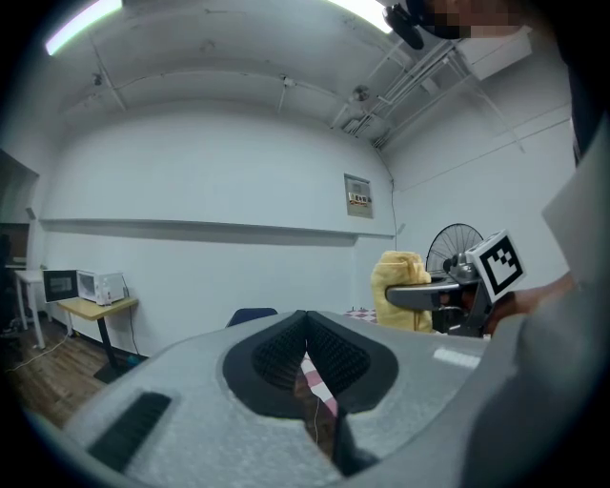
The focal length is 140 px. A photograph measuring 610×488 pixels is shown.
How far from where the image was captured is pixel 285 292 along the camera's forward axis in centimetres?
132.5

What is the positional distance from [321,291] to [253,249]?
0.816 m

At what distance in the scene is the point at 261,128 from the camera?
50.01 inches

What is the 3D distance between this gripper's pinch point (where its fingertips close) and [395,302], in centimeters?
14.2

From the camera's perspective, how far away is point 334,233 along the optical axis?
5.234 ft

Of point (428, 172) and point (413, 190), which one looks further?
point (413, 190)

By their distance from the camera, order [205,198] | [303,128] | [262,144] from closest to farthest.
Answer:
[205,198] < [262,144] < [303,128]

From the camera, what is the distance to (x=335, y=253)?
1574 millimetres

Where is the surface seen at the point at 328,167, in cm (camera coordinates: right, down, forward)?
(26.3, -84.0, 150.7)

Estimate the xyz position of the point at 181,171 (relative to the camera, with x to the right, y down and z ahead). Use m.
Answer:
(-1.086, -0.621, 0.957)

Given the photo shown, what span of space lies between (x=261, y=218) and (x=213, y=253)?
52.4 cm

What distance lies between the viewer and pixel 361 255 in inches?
64.02

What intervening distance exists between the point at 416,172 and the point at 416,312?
210.8 cm

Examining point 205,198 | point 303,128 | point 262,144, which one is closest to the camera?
point 205,198

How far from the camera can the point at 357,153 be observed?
173.4cm

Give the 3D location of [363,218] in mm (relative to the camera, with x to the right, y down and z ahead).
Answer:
(684, -266, 1598)

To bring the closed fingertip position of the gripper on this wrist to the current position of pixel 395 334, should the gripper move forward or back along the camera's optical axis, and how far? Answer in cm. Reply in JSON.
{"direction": "back", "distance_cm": 4.5}

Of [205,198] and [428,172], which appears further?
[428,172]

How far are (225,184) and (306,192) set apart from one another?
2.453ft

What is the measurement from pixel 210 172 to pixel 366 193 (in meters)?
1.743

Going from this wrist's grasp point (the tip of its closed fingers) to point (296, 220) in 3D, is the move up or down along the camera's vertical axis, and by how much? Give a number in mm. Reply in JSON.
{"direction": "up", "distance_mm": 243}

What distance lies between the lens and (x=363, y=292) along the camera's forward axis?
1.611m

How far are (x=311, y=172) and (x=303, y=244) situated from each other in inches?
29.56

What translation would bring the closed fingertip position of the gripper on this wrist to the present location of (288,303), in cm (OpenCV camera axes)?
(-17.0, 55.0, 121.2)

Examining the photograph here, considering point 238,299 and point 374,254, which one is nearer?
point 238,299

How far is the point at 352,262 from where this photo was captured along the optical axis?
64.57 inches

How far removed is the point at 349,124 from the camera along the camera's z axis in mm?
1607
